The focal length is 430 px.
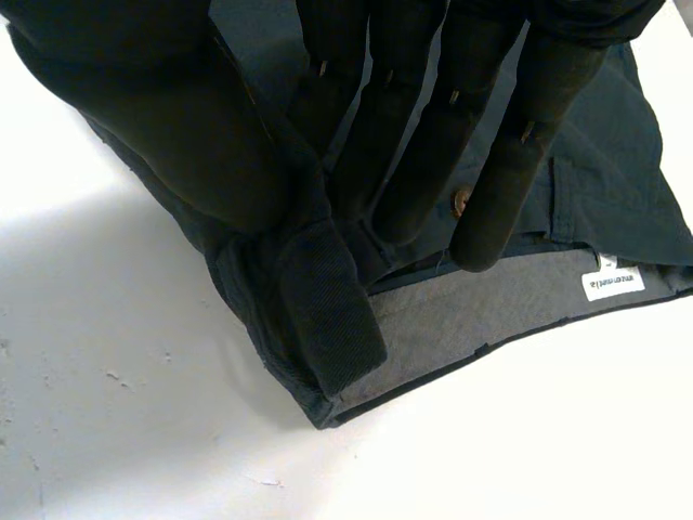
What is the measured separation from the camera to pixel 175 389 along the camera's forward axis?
0.152 m

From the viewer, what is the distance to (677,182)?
41.6 centimetres

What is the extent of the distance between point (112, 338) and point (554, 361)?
0.239 m

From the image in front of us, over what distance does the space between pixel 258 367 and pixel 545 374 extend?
0.577 feet

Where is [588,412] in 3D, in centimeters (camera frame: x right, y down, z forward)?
(14.9, 9.4, 25.6)

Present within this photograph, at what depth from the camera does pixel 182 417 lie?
15.0 centimetres

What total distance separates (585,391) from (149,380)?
0.247 metres

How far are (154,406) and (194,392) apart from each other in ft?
0.045

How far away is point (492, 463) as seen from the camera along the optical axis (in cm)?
21.7

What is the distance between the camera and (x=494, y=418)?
0.735 ft

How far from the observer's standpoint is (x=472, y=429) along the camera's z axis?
8.49 inches

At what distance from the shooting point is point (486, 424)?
8.69 inches

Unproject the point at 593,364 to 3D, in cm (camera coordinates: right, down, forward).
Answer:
(16.1, 6.9, 27.0)

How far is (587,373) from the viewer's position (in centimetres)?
26.6

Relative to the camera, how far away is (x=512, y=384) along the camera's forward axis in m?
0.237

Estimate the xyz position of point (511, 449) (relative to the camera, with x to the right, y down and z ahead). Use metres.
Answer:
(0.090, 0.102, 0.225)
